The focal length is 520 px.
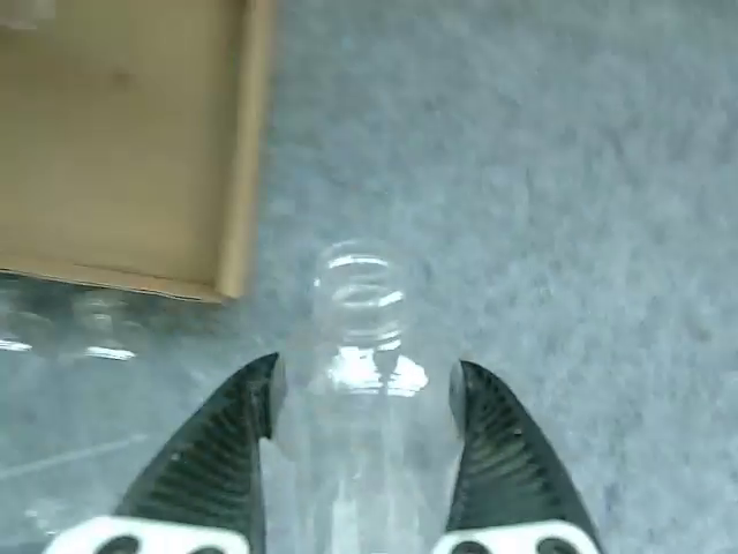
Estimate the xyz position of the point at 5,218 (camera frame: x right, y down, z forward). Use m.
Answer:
(-0.176, -0.028, 0.243)

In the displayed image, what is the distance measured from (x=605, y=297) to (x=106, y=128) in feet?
0.861

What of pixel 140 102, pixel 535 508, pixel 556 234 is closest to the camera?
pixel 535 508

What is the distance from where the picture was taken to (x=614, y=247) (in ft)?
0.905

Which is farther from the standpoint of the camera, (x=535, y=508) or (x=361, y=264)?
(x=361, y=264)

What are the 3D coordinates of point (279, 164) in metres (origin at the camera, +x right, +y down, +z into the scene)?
(-0.051, -0.056, 0.257)

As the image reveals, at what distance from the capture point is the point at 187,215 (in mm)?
251

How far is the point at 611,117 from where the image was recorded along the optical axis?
0.273 m

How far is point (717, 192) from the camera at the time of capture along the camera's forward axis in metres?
0.281

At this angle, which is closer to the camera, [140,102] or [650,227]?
[140,102]

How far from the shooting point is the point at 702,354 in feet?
0.929

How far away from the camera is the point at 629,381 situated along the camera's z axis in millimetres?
279

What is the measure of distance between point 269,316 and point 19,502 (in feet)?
0.489

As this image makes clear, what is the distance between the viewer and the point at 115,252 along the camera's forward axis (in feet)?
0.815

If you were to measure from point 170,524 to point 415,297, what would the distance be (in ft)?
0.638

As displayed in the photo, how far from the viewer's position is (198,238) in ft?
0.826

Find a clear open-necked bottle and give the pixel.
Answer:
(364, 329)

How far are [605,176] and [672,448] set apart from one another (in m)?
0.152
